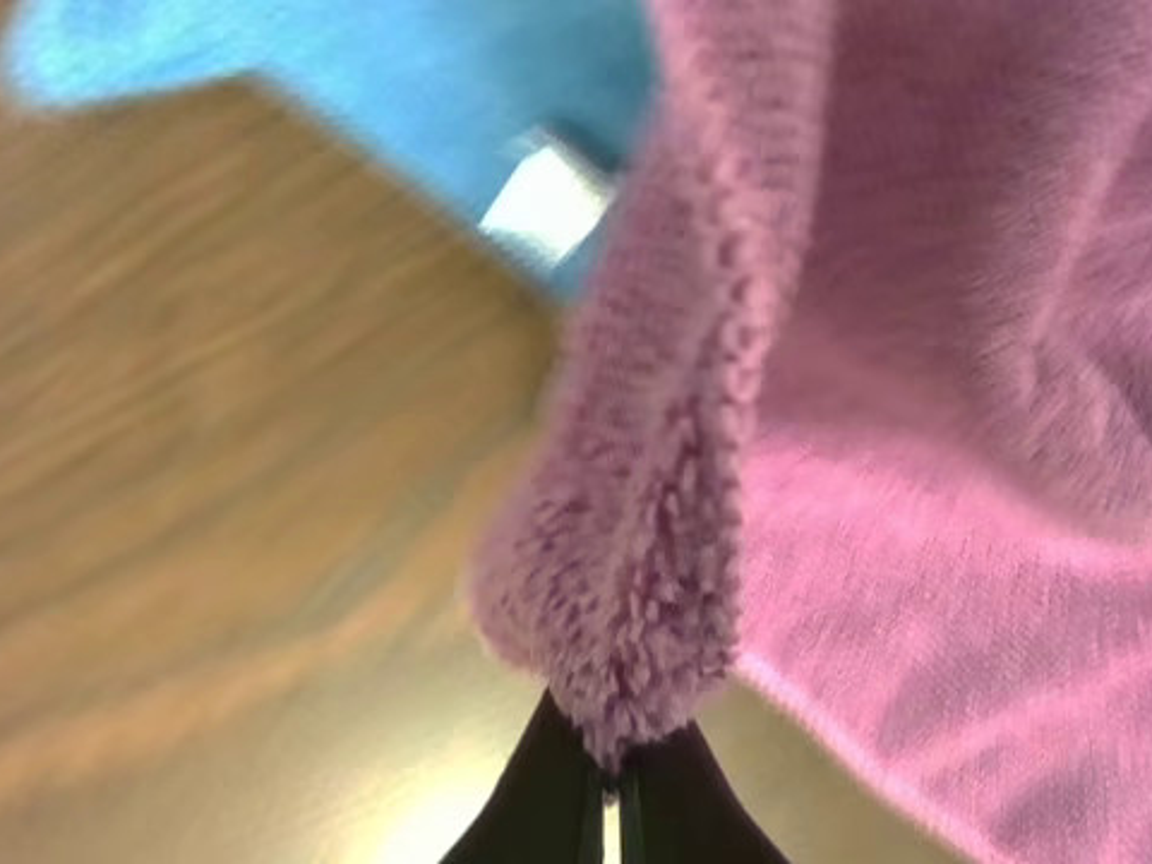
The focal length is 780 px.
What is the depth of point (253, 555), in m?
0.191
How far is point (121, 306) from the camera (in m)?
0.194
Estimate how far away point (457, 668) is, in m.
0.187
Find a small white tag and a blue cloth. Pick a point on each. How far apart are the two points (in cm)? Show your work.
Small white tag: at (546, 212), depth ≈ 17.5 cm
Blue cloth: at (433, 75), depth ≈ 17.0 cm
Difference across the image ≈ 3.8 cm
Depth difference = 17.5 - 17.0 = 0.5 cm
Total distance = √(difference across the image² + depth difference²) = √(3.8² + 0.5²) = 3.8 cm
